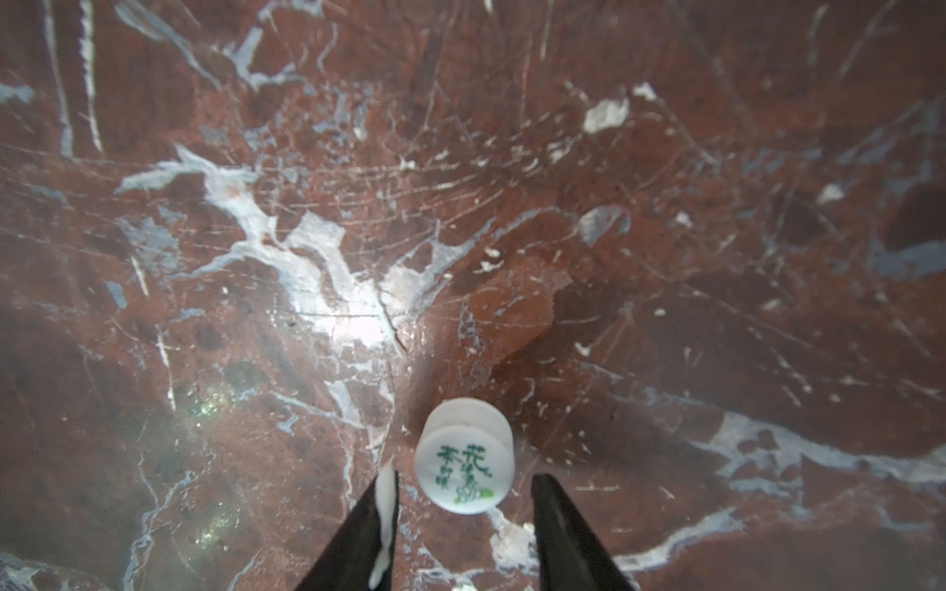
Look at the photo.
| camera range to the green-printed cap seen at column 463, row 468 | 9.3 centimetres. |
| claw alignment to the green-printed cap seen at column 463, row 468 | Left by 0.0 centimetres, up by 0.6 centimetres. |
